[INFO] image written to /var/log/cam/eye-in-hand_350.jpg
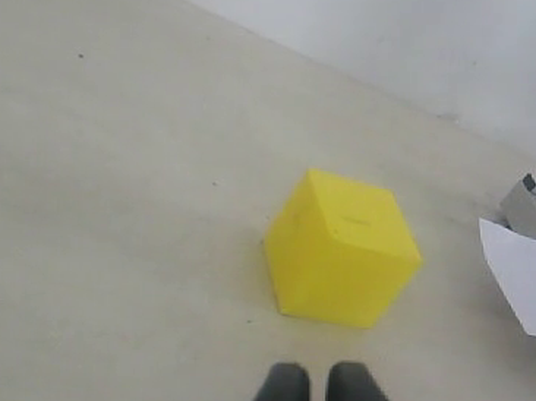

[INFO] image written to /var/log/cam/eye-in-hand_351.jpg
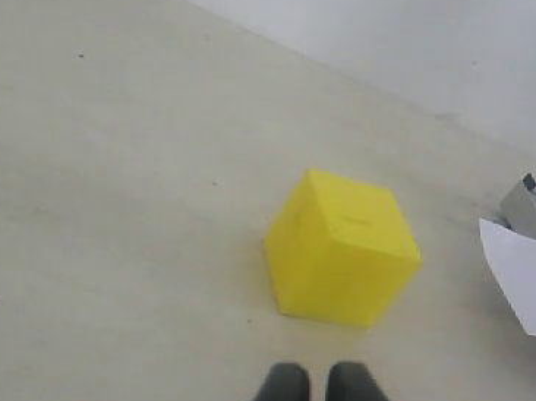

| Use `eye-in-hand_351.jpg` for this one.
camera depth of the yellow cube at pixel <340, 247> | 14.4 inches |
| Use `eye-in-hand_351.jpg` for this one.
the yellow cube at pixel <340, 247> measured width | 3.6 inches |
